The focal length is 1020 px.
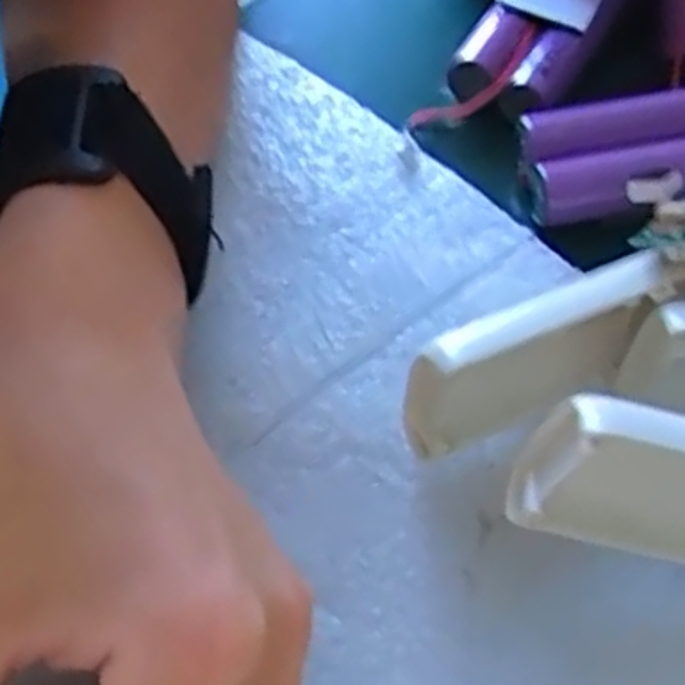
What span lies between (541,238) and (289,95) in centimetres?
9.2

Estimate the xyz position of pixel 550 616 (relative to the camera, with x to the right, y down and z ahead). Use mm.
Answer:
(49, 64, 235)

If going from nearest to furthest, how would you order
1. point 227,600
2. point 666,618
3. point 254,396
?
1. point 227,600
2. point 666,618
3. point 254,396

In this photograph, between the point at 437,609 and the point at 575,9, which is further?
the point at 575,9

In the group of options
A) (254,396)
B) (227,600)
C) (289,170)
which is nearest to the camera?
(227,600)

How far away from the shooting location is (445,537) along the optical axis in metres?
0.25

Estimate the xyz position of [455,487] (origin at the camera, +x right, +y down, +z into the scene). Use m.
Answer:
(0.028, 0.037, 0.254)

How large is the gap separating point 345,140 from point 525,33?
0.229 ft

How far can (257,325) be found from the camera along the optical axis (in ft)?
0.91

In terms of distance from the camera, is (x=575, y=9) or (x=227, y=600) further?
(x=575, y=9)

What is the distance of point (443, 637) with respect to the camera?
0.23m

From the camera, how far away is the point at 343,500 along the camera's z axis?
0.25m

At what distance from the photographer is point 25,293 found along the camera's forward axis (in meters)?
0.20

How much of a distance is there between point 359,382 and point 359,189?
0.07m

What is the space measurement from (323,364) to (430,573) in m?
0.06

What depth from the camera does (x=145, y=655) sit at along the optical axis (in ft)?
0.54

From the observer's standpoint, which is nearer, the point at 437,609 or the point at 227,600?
the point at 227,600

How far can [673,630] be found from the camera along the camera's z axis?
23.0cm

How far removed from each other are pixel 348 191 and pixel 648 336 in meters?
0.10

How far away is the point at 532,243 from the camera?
0.30 m

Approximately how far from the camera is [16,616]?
174 mm

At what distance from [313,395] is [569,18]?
0.15 metres

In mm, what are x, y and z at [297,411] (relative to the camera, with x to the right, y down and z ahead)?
(-12, 18, 262)
